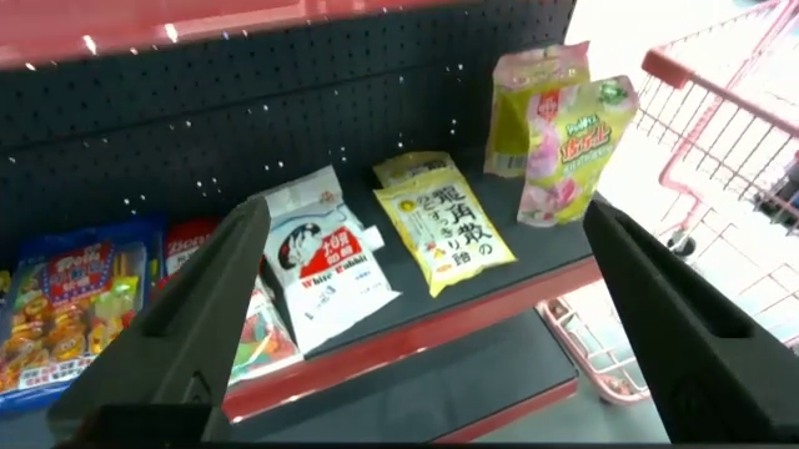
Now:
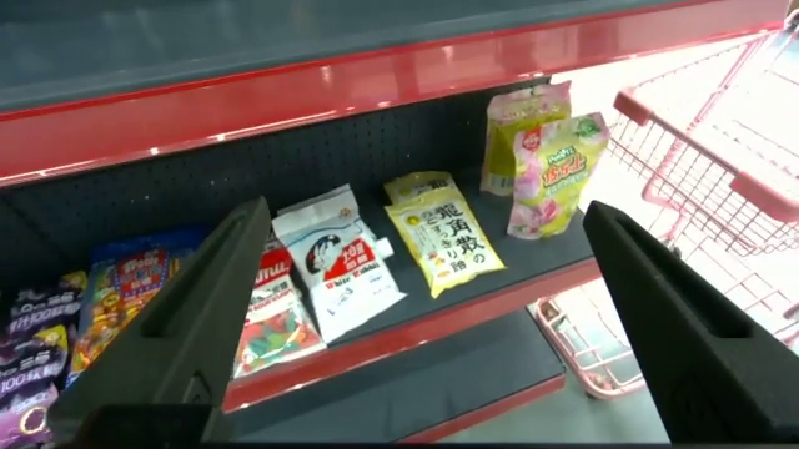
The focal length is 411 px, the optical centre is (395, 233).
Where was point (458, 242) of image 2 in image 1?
[461, 230]
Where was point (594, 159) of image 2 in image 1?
[620, 130]
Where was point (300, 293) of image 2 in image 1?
[272, 293]
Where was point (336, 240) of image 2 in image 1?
[315, 229]
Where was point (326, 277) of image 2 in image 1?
[303, 273]
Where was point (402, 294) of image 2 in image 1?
[395, 293]
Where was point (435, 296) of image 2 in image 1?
[434, 294]
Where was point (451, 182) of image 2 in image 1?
[450, 163]
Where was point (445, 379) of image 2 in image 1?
[445, 387]
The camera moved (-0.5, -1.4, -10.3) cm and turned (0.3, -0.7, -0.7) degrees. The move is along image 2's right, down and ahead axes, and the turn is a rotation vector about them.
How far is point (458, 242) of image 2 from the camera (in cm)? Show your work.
Match in image 1: (461, 230)
Lens distortion: small
With the camera's turn undone = (461, 230) rotated by (-0.3, 0.7, 0.7) degrees = (466, 233)
Disparity in y = 233 - 242 = -9 px, too small to triangulate
Estimated depth ≈ 66.8 cm
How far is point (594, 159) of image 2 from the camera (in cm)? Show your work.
Match in image 1: (620, 130)
Lens distortion: small
With the camera's turn undone = (620, 130) rotated by (-0.3, 0.7, 0.7) degrees = (628, 134)
Disparity in x = 628 - 594 = 34 px
Pixels from centre = 628 - 395 = 233 px
Depth = (focal length × move right - pixels from centre × move ahead) / disparity = (411 × (-0.5) - 233 × (-10.3)) / 34 = (-205.5 - (-2399.9)) / 34 = 2194.4 / 34 = 64.5 cm
